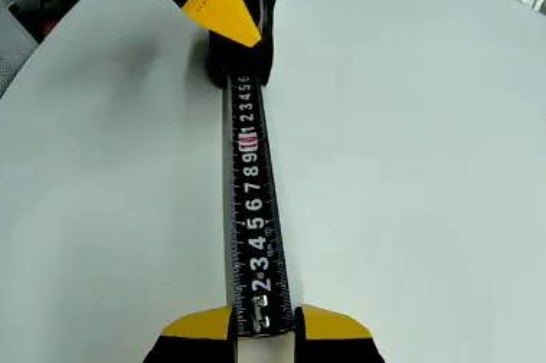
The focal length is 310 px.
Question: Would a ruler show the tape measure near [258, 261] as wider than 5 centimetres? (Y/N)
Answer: N

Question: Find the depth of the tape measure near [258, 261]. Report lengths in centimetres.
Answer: 13

